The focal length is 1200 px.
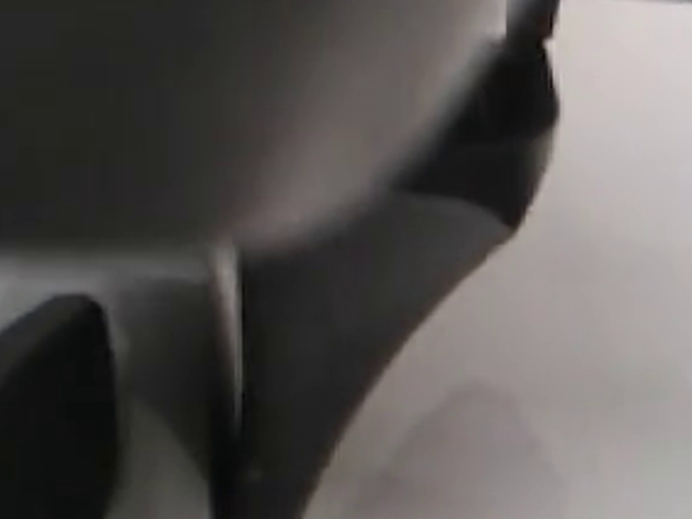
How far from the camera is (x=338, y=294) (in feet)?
0.332

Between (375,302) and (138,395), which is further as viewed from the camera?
(138,395)

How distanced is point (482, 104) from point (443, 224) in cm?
1.0

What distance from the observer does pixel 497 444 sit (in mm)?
148

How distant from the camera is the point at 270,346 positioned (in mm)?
106

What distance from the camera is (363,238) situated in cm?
9.6

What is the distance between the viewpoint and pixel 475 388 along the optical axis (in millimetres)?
149

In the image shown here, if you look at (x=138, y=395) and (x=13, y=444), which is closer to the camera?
(x=13, y=444)

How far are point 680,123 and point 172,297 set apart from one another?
0.071 metres

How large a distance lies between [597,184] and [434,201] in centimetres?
6.7

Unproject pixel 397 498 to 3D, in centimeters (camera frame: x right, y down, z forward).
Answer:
(0.6, 2.8, 14.7)

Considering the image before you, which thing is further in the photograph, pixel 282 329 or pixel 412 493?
pixel 412 493

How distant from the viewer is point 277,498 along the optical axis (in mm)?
121

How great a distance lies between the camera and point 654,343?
0.150 meters

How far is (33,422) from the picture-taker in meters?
0.103

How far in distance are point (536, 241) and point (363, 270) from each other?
0.193ft

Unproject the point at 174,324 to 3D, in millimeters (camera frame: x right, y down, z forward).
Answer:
(-18, 7, 131)

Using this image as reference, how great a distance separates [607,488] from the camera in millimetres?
146

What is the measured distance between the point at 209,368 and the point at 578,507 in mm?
48

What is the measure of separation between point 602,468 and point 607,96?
4.7 centimetres

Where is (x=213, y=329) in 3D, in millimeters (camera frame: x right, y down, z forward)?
(-14, 7, 131)
